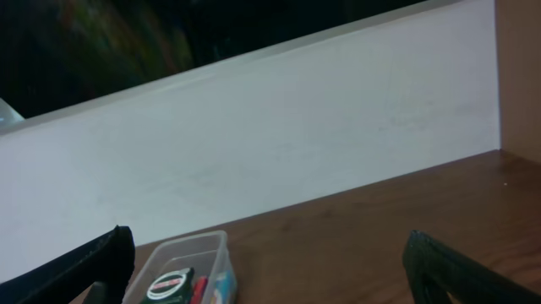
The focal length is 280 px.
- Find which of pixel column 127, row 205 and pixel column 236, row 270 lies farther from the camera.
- Probably pixel column 127, row 205.
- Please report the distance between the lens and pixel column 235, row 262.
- Depth: 0.541m.
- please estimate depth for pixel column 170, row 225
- Roughly 0.680m from the viewpoint.
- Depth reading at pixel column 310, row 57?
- I'd estimate 0.584m.
